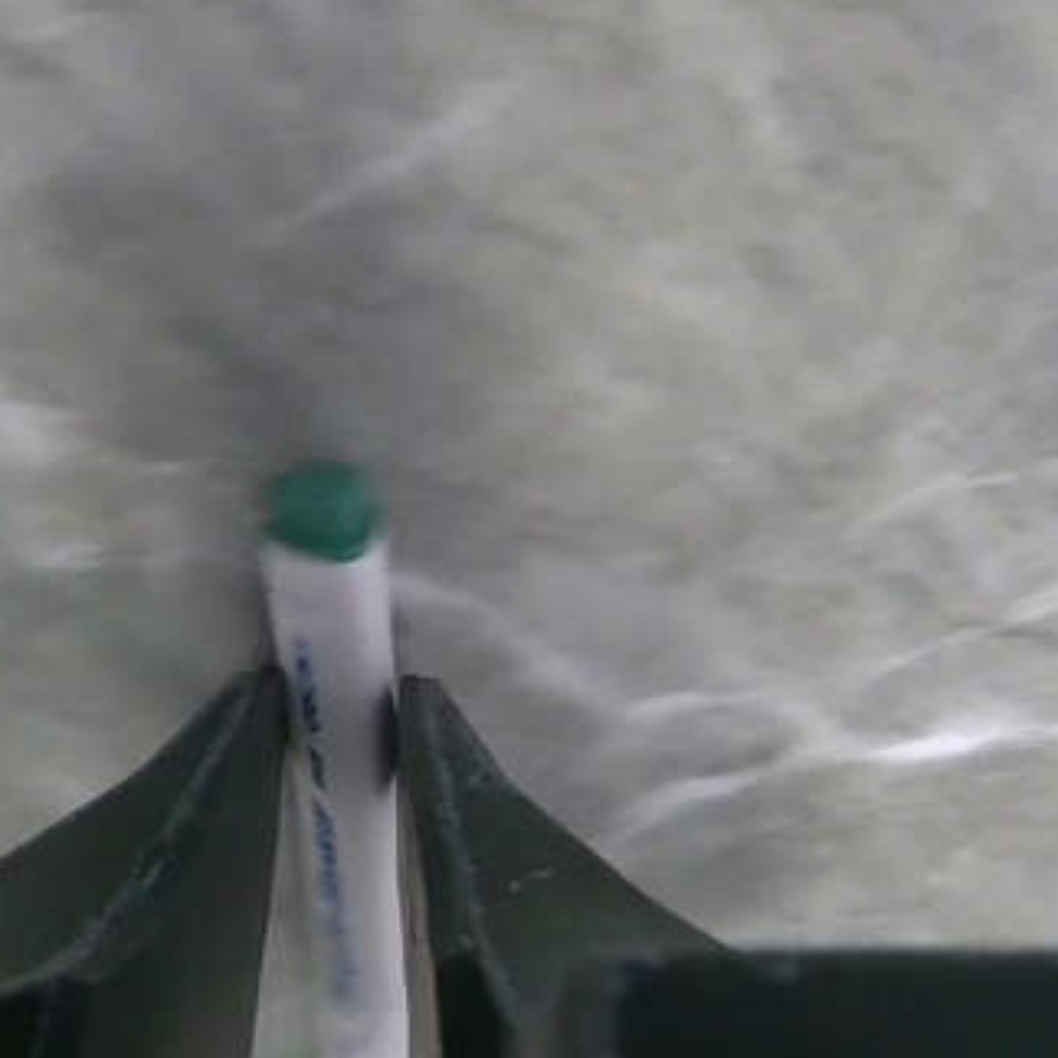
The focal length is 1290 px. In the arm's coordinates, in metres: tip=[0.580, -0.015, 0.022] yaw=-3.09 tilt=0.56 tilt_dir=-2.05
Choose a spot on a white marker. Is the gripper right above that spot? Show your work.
White marker: at (329, 565)
Going straight down, the gripper lands at: (334, 701)
Error right in the picture ≈ -0.002 m
Error up in the picture ≈ 0.019 m
Picture right, in the arm's axes = (cos(yaw), sin(yaw)) = (cos(-3.09), sin(-3.09)) = (-0.999, -0.052)
Picture up, in the arm's axes = (-sin(yaw), cos(yaw)) = (0.052, -0.999)
Move = error right × picture right + error up × picture up = -0.002 × (-0.999, -0.052) + 0.019 × (0.052, -0.999) = (0.003, -0.019) m
Goal = tip + move = (0.580, -0.015) + (0.003, -0.019) = (0.583, -0.034) m
Distance to move = √(0.003² + (-0.019)²) = 0.019 m
Lined up (within 0.02 m)? 0.019 < 0.02, so yes
